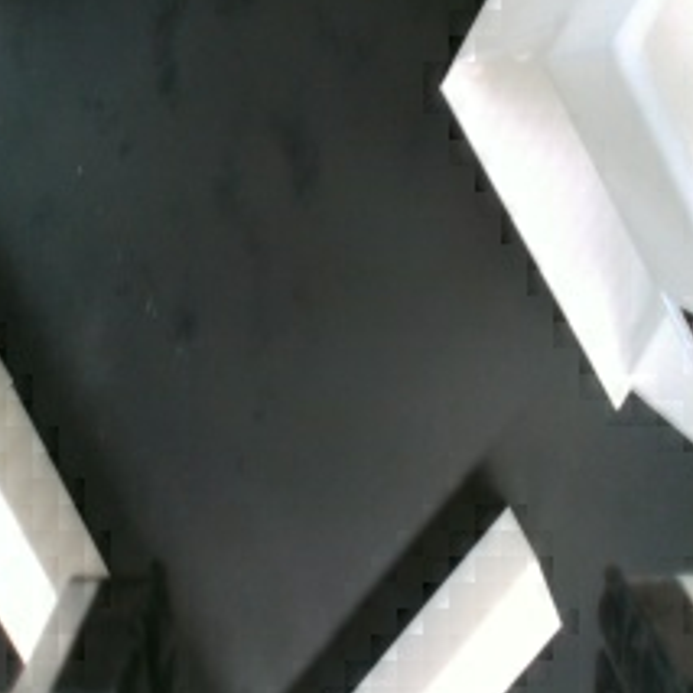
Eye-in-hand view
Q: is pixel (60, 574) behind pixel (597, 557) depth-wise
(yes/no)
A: no
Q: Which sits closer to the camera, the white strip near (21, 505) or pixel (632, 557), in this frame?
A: white strip near (21, 505)
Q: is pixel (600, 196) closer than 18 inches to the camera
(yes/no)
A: yes
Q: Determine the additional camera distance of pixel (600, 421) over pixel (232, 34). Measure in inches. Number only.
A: 1.3
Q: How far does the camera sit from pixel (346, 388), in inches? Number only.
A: 8.8
